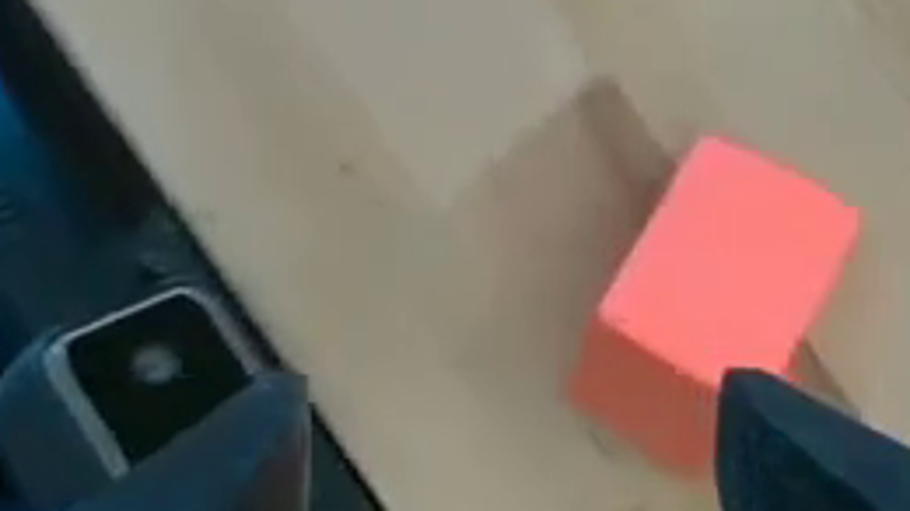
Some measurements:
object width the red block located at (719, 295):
3.1 cm
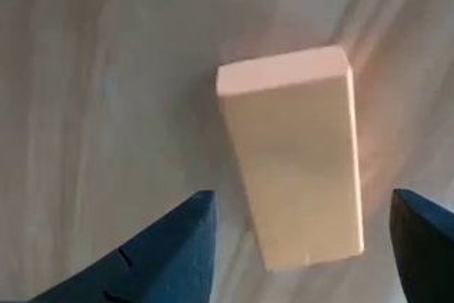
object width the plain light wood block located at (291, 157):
3.0 cm
